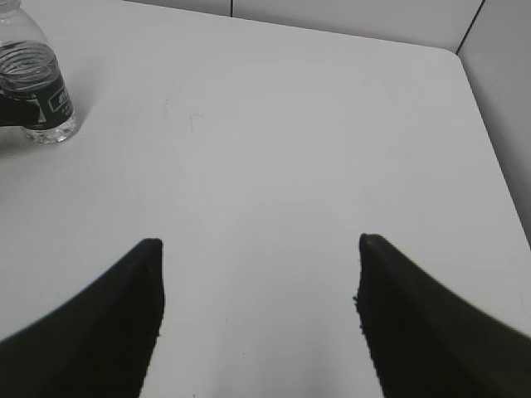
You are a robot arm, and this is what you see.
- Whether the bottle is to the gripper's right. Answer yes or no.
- No.
